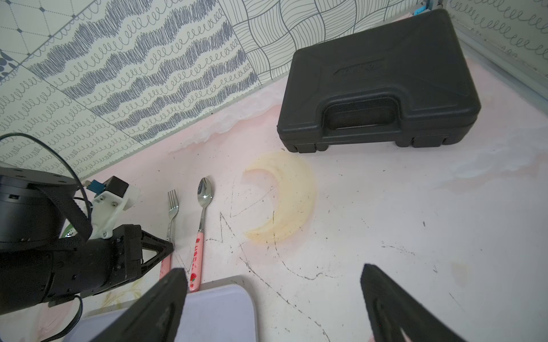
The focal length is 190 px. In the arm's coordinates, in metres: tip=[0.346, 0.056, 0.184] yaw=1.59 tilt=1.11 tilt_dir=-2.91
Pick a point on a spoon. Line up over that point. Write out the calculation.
Spoon: at (204, 188)
Spot straight below the gripper: (328, 296)
Offset right in the image ≈ -0.202 m
Offset up in the image ≈ 0.164 m
Image right, in the arm's axes = (cos(yaw), sin(yaw)) = (cos(1.59), sin(1.59)) = (-0.019, 1.000)
Image up, in the arm's axes = (-sin(yaw), cos(yaw)) = (-1.000, -0.019)
Move = offset right × image right + offset up × image up = -0.202 × (-0.019, 1.000) + 0.164 × (-1.000, -0.019) = (-0.160, -0.205) m
New position = tip + move = (0.346, 0.056) + (-0.160, -0.205) = (0.186, -0.149) m
Distance to move = √((-0.160)² + (-0.205)²) = 0.260 m
Lined up already (within 0.02 m)? 0.260 ≥ 0.02, so no
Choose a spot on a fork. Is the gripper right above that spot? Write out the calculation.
Fork: at (172, 196)
Spot straight below the gripper: (328, 296)
Offset right in the image ≈ -0.302 m
Offset up in the image ≈ 0.174 m
Image right, in the arm's axes = (cos(yaw), sin(yaw)) = (cos(1.59), sin(1.59)) = (-0.019, 1.000)
Image up, in the arm's axes = (-sin(yaw), cos(yaw)) = (-1.000, -0.019)
Move = offset right × image right + offset up × image up = -0.302 × (-0.019, 1.000) + 0.174 × (-1.000, -0.019) = (-0.168, -0.305) m
New position = tip + move = (0.346, 0.056) + (-0.168, -0.305) = (0.178, -0.249) m
Distance to move = √((-0.168)² + (-0.305)²) = 0.348 m
Lined up (within 0.02 m)? 0.348 ≥ 0.02, so no
